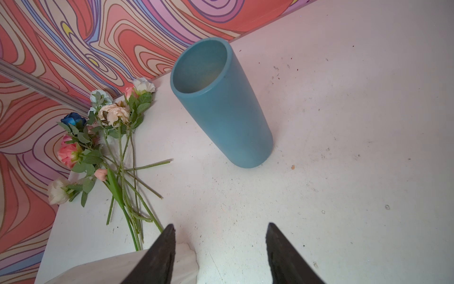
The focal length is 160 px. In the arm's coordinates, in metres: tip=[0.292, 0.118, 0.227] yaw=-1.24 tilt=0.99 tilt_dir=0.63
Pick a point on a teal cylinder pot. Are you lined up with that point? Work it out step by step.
Teal cylinder pot: pixel (210, 85)
Going straight down, the gripper lands at: (271, 229)
Error right in the picture ≈ -0.008 m
Error up in the picture ≈ 0.111 m
Picture right, in the arm's axes = (cos(yaw), sin(yaw)) = (cos(-1.24), sin(-1.24)) = (0.325, -0.946)
Picture up, in the arm's axes = (-sin(yaw), cos(yaw)) = (0.946, 0.325)
Move = error right × picture right + error up × picture up = -0.008 × (0.325, -0.946) + 0.111 × (0.946, 0.325) = (0.102, 0.044) m
Target = tip + move = (0.292, 0.118) + (0.102, 0.044) = (0.394, 0.162) m
Length of the move = √(0.102² + 0.044²) = 0.111 m
Lined up (within 0.02 m)? 0.111 ≥ 0.02, so no
